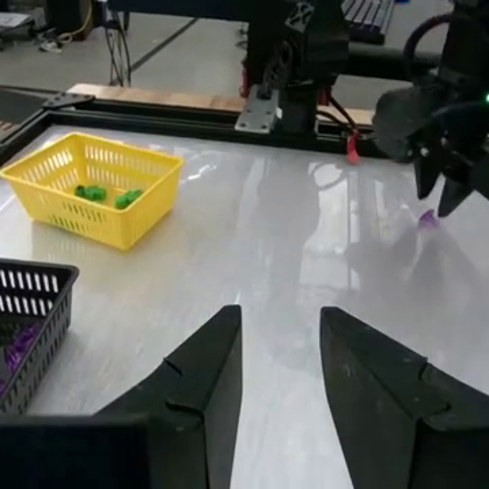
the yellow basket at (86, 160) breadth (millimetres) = 168
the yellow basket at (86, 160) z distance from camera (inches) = 20.1
